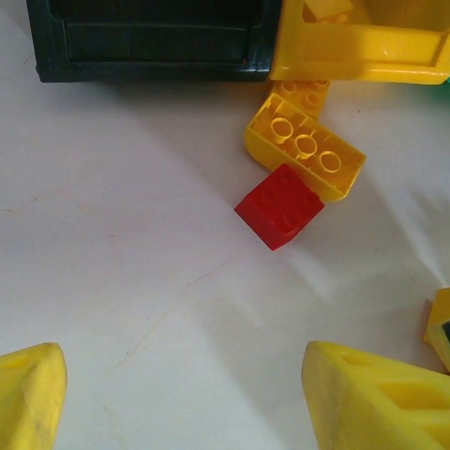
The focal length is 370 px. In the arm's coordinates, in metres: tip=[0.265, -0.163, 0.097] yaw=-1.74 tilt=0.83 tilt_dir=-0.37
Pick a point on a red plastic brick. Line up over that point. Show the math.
Red plastic brick: pixel (282, 207)
Spot straight below the gripper: (145, 363)
Error right in the image ≈ 0.065 m
Error up in the image ≈ 0.073 m
Image right, in the arm's axes = (cos(yaw), sin(yaw)) = (cos(-1.74), sin(-1.74)) = (-0.168, -0.986)
Image up, in the arm's axes = (-sin(yaw), cos(yaw)) = (0.986, -0.168)
Move = error right * image right + error up * image up = 0.065 * (-0.168, -0.986) + 0.073 * (0.986, -0.168) = (0.061, -0.076) m
New position = tip + move = (0.265, -0.163) + (0.061, -0.076) = (0.326, -0.239) m
Length of the move = sqrt(0.061^2 + (-0.076)^2) = 0.097 m
Lined up before moving (within 0.02 m)? 0.097 >= 0.02, so no
